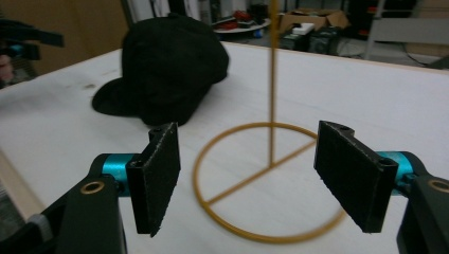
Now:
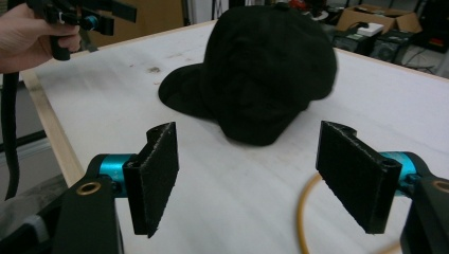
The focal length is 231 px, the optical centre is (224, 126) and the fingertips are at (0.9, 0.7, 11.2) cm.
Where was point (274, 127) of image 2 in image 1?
[178, 108]
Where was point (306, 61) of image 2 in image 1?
[192, 53]
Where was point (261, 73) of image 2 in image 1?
[157, 67]
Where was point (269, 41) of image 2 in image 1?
[159, 42]
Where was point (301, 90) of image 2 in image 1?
[192, 75]
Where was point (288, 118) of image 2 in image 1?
[190, 99]
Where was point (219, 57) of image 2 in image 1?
[127, 61]
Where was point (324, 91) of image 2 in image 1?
[214, 74]
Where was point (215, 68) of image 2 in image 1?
[126, 71]
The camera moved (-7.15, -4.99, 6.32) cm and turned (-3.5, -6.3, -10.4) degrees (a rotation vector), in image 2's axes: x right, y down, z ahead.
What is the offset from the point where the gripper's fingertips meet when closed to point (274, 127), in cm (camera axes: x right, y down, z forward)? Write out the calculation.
In image 1: (178, 108)
Lens distortion: small
Without the rotation = (178, 108) rotated by (3.5, 6.3, 10.4) degrees = (209, 88)
Disparity in x = 209 - 274 = -65 px
Pixels from centre = 209 - 224 = -15 px
Depth = (focal length × move right - pixels from centre × move ahead) / disparity = (231 × (-7.15) - (-15) × 6.32) / (-65) = (-1651.65 - (-94.8)) / (-65) = -1556.85 / (-65) = 24.0 cm
Right of the camera = (x - centre x) × depth / focal length = (274 - 224) × 24.0 / 231 = 5.2 cm
Down from the camera = (y - centre y) × depth / focal length = (127 - 126) × 24.0 / 231 = 0.1 cm
Offset = (right, down, depth) - fingertips = (5.2, 0.1, 24.0) - (0.9, 0.7, 11.2) = (4.3, -0.6, 12.8) cm
Between the fingers? no
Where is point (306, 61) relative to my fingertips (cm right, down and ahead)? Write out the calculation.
In image 1: (192, 53)
Lens distortion: small
Without the rotation = (192, 53) rotated by (3.5, 6.3, 10.4) degrees = (232, 35)
Disparity in x = 232 - 306 = -74 px
Pixels from centre = 232 - 224 = 8 px
Depth = (focal length × move right - pixels from centre × move ahead) / disparity = (231 × (-7.15) - 8 × 6.32) / (-74) = (-1651.65 - 50.56) / (-74) = -1702.21 / (-74) = 23.0 cm
Right of the camera = (x - centre x) × depth / focal length = (306 - 224) × 23.0 / 231 = 8.2 cm
Down from the camera = (y - centre y) × depth / focal length = (61 - 126) × 23.0 / 231 = -6.5 cm
Offset = (right, down, depth) - fingertips = (8.2, -6.5, 23.0) - (0.9, 0.7, 11.2) = (7.3, -7.2, 11.8) cm
Between the fingers? no
